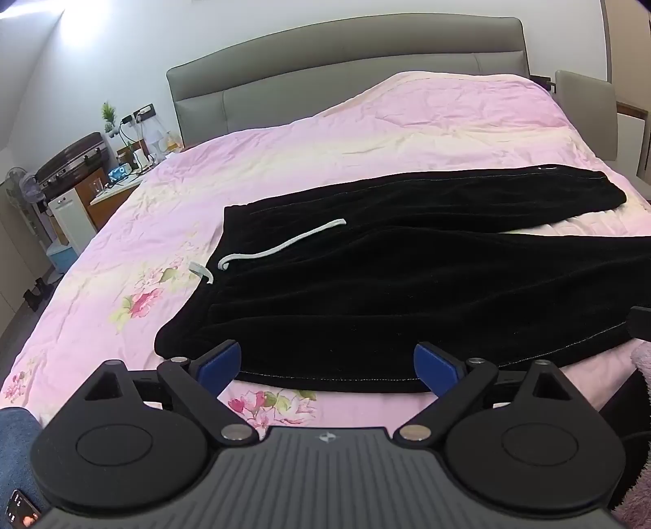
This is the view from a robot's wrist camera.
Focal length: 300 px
1. Which is the more distant of the cluttered bedside table at pixel (118, 179) and the grey headboard at pixel (346, 61)?
A. the cluttered bedside table
B. the grey headboard
A.
2. Tell me the distance from the camera to the white drawstring at pixel (281, 246).
A. 6.1 inches
B. 19.3 inches
C. 10.9 inches
B.
3. Compare the depth of point (374, 102) and point (375, 363). Which is farther?
A. point (374, 102)
B. point (375, 363)
A.
4. Depth order question: does point (204, 110) come after the pink floral bed cover at pixel (366, 134) going away from the camera?
A. Yes
B. No
A.
5. What's the z-distance of point (353, 25) from the camera?
A. 41.8 inches
B. 12.4 inches
C. 22.8 inches
D. 6.8 inches
A.
6. How much distance separates the camera from point (256, 122)?
A. 51.1 inches
B. 103.4 inches
C. 25.3 inches
D. 209.1 inches
A.
